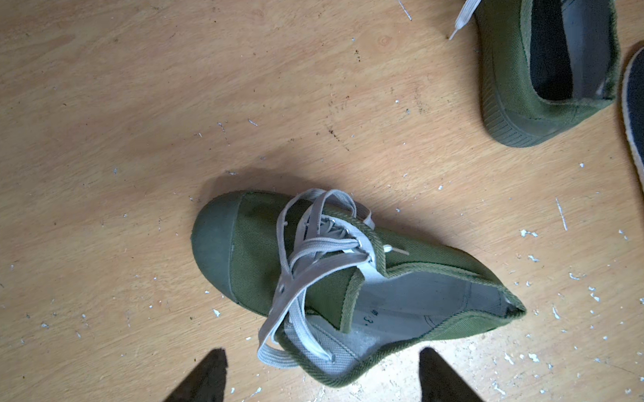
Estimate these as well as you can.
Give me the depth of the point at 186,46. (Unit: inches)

I'd estimate 10.0 inches.

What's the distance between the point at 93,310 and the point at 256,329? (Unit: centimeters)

That's roughly 15.6 centimeters.

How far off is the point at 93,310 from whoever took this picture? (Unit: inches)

That's 9.3 inches.

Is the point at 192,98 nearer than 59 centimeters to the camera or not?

Yes.

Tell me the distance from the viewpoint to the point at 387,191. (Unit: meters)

Close to 0.257 meters.

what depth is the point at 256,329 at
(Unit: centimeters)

That's 24.3 centimeters.

